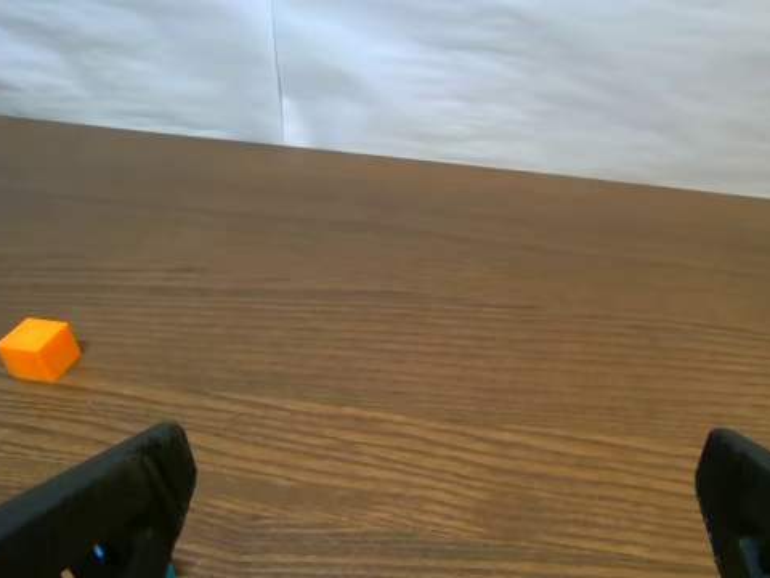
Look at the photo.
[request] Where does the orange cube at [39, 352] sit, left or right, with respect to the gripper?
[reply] Left.
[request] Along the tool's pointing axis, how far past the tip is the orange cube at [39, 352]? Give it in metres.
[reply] Approx. 0.172m.
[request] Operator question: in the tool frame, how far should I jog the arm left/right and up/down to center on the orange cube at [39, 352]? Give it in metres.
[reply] 0.237m left / 0.099m down.
